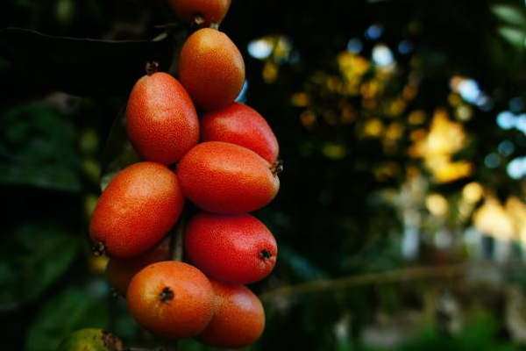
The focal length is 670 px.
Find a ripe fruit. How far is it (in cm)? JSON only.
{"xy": [226, 178], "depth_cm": 14.1}
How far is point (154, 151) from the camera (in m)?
0.144
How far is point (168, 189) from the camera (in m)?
0.141
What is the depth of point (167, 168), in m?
0.147
